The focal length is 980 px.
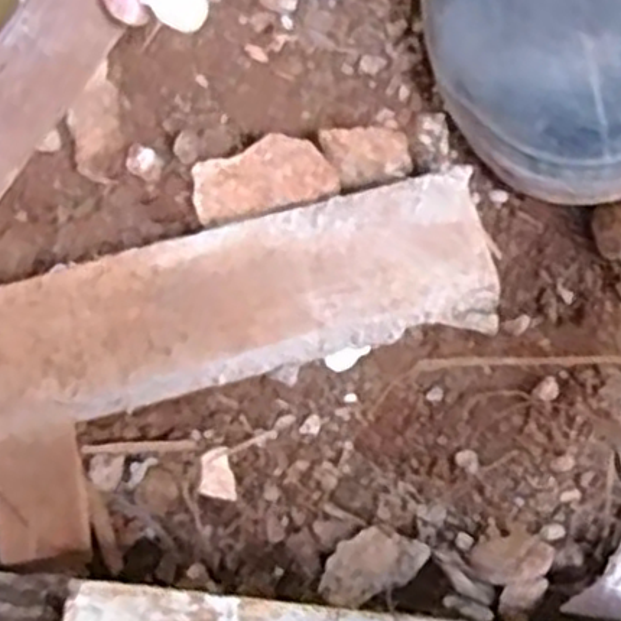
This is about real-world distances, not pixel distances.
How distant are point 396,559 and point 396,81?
8.49 inches

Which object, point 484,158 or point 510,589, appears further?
point 484,158

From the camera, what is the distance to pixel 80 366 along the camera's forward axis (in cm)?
38.1

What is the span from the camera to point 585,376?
0.41 m

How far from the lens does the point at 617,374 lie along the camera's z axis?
40.4 centimetres

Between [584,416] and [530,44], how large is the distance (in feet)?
0.51

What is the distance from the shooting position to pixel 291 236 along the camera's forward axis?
0.40 metres

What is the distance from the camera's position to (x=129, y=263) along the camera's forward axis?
0.40m

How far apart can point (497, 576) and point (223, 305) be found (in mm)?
150

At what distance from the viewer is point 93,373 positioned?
0.38 metres

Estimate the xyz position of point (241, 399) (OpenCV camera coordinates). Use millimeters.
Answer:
(-29, 37, 411)

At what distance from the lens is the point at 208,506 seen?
401 millimetres

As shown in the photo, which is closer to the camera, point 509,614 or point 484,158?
point 509,614

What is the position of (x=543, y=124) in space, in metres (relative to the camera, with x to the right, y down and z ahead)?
(0.093, -0.074, 0.391)

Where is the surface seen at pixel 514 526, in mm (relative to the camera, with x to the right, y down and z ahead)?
(81, 86, 390)

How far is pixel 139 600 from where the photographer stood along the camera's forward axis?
34.8cm

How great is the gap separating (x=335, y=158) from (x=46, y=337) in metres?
0.14

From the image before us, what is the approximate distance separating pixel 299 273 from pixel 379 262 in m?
0.03

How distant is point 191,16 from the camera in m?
0.35
